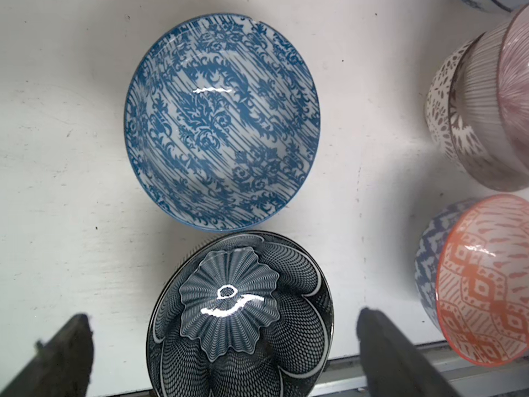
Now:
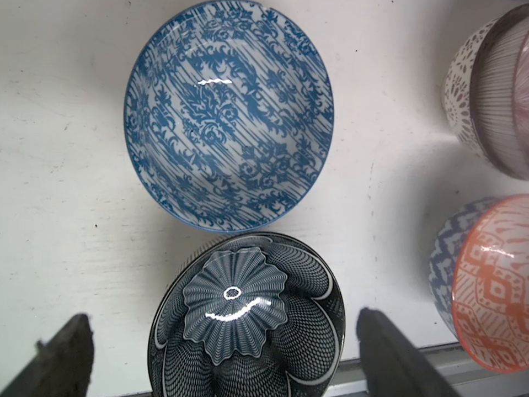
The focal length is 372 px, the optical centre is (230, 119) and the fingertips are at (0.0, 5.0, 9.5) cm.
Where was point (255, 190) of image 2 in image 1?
[247, 192]
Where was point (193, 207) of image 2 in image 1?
[189, 208]
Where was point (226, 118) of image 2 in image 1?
[220, 124]
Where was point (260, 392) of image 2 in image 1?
[254, 387]
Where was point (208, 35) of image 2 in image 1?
[202, 46]
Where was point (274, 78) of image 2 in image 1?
[264, 87]
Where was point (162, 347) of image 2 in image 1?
[160, 341]
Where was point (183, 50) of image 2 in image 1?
[179, 61]
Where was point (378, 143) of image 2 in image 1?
[365, 147]
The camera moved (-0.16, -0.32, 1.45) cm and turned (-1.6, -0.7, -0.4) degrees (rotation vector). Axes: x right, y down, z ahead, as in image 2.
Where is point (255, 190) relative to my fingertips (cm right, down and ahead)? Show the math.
In image 1: (247, 192)
Lens distortion: small
Corrected for the turn = (247, 192) rotated by (1.6, 0.7, 0.4) degrees = (251, 181)
Disparity in y = 181 - 190 = -9 px, too small to triangulate
Estimated depth: about 23.1 cm
Right of the camera: about 1.6 cm
Down from the camera: about 4.1 cm
Offset = (right, down, depth) - fingertips = (1.6, 4.1, 23.1) - (0.0, 5.0, 9.5) = (1.6, -0.9, 13.6) cm
Is that point where the fingertips would close? no
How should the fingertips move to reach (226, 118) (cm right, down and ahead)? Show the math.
In image 1: (220, 124)
Lens distortion: small
Corrected for the turn = (220, 124) rotated by (1.6, 0.7, 0.4) degrees = (225, 114)
Disparity in y = 114 - 118 = -4 px, too small to triangulate
Estimated depth: about 24.9 cm
Right of the camera = (x - centre x) * depth / focal length = (226 - 230) * 24.9 / 372 = -0.3 cm
Down from the camera = (y - centre y) * depth / focal length = (118 - 119) * 24.9 / 372 = -0.1 cm
Offset = (right, down, depth) - fingertips = (-0.3, -0.1, 24.9) - (0.0, 5.0, 9.5) = (-0.3, -5.1, 15.4) cm
Is that point where the fingertips would close? no
